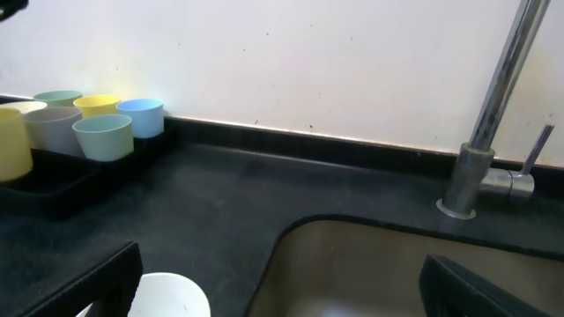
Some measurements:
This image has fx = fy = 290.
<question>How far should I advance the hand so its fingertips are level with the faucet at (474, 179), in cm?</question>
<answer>around 23.3 cm</answer>
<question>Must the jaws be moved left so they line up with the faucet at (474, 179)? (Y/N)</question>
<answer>N</answer>
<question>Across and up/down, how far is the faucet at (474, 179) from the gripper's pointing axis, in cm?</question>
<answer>right 23.3 cm, then down 10.9 cm</answer>
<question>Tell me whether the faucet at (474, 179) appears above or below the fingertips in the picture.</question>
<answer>above</answer>
